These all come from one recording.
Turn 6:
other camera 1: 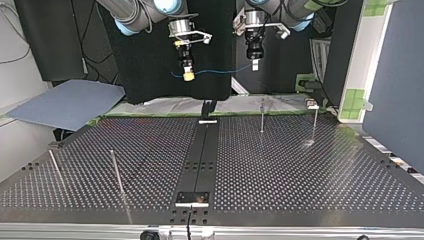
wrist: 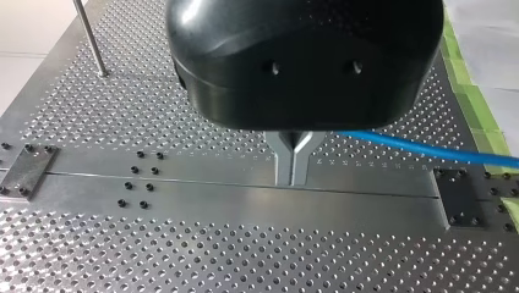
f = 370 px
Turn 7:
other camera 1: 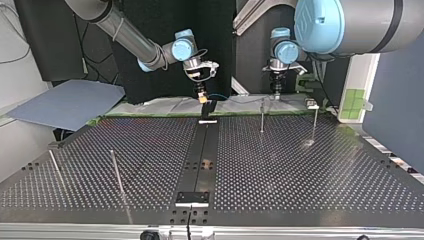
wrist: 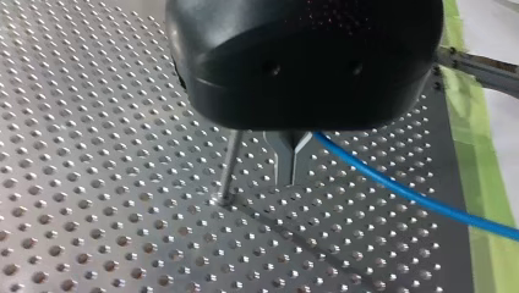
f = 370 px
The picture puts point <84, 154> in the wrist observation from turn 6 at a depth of 57 cm.
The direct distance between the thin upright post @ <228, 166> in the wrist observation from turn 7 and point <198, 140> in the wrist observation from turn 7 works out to 8 cm.
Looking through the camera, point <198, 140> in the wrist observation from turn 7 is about 35 cm away.
